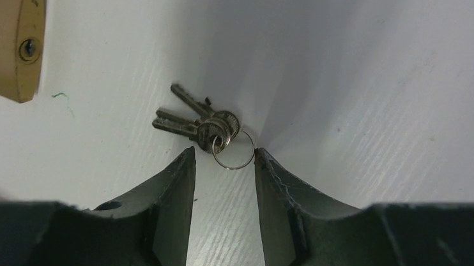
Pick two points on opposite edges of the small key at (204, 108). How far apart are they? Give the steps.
Actual span ≈ 4.3 cm
Edge pixels: (170, 88), (239, 129)
Apparent span = sqrt((239 - 170)^2 + (129 - 88)^2) = 80 px
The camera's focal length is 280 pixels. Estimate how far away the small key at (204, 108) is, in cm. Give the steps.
Depth = focal length * actual span / apparent span = 280 * 4.3 / 80 = 15.1 cm
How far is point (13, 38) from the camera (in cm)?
13.7
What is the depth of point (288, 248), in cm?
6.5
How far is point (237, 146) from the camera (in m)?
0.154
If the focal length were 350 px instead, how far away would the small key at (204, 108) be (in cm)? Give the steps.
Depth = focal length * actual span / apparent span = 350 * 4.3 / 80 = 18.8 cm
